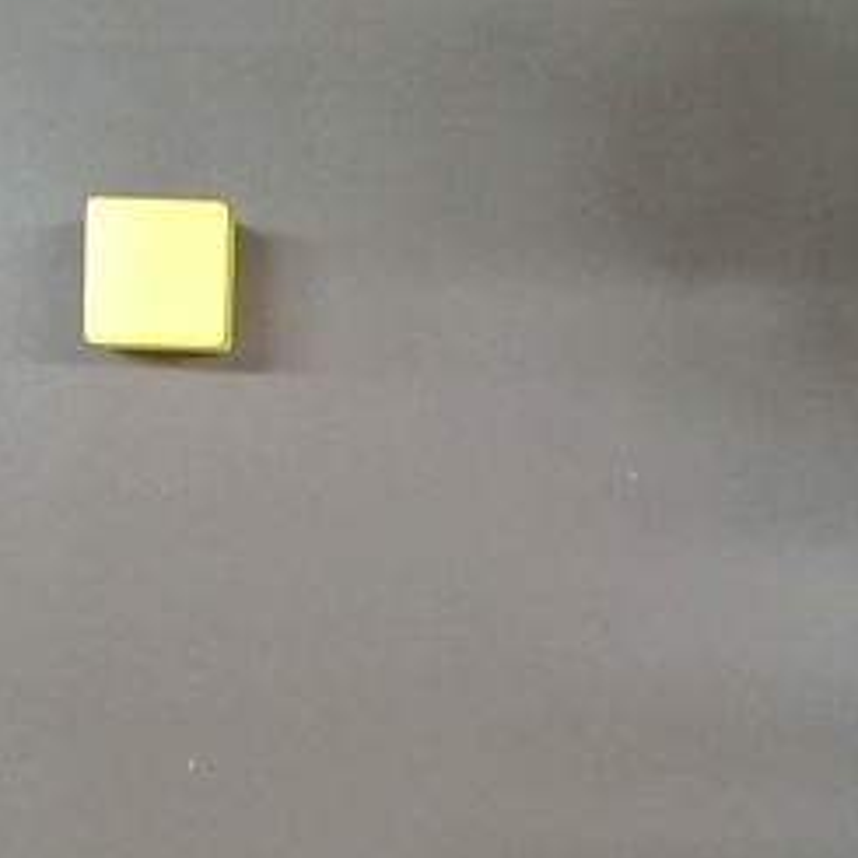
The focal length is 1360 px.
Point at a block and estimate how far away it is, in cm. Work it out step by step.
Pixel: (162, 253)
Endpoints: (159, 197), (159, 351)
Apparent size = 351 - 197 = 154 px
Real size ≈ 5.3 cm
Depth = focal length * real size / apparent size = 1360 * 5.3 / 154 = 46.8 cm
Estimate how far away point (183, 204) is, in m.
0.47
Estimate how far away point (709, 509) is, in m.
0.53
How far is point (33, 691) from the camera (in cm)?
54.3
